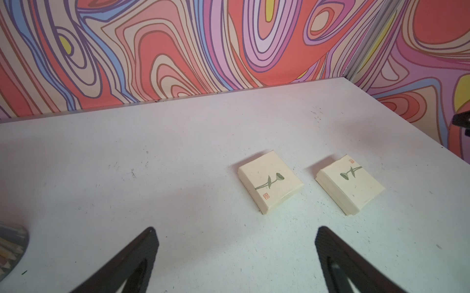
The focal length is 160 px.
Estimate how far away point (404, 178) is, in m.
0.383
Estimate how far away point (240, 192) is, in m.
0.316
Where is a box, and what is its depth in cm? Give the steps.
Pixel: (271, 182)
Edge pixels: (256, 159), (284, 200)
Size in the image = sqrt((284 - 256)^2 + (200 - 159)^2) = 50 px
Physical size ≈ 8.7 cm
Depth = focal length * physical size / size in the image = 160 * 8.7 / 50 = 27.8 cm
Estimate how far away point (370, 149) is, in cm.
43.3
